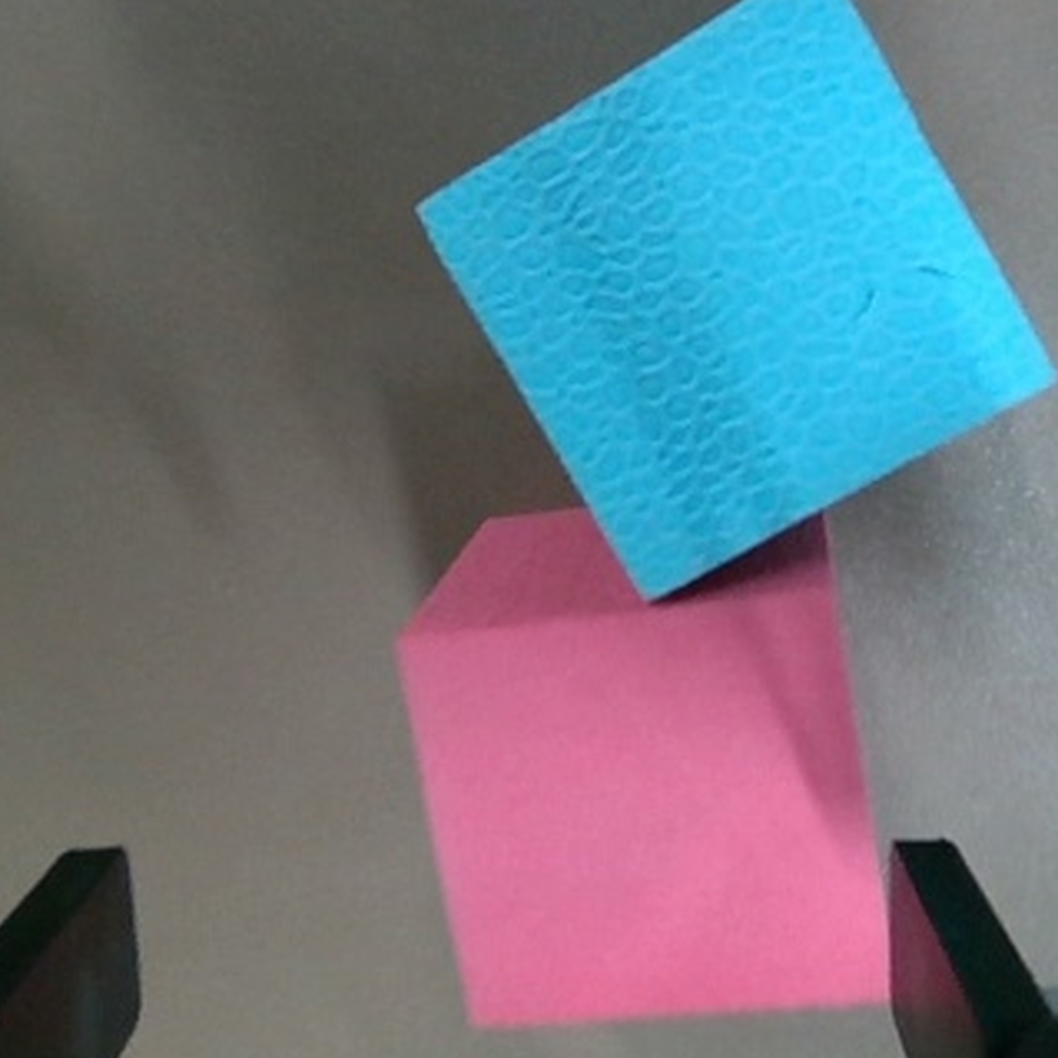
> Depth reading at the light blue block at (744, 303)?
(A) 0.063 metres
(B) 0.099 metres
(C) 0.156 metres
(C)
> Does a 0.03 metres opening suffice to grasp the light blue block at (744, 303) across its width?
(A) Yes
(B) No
(B)
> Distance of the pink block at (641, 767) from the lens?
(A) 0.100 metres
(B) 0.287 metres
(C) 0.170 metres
(C)
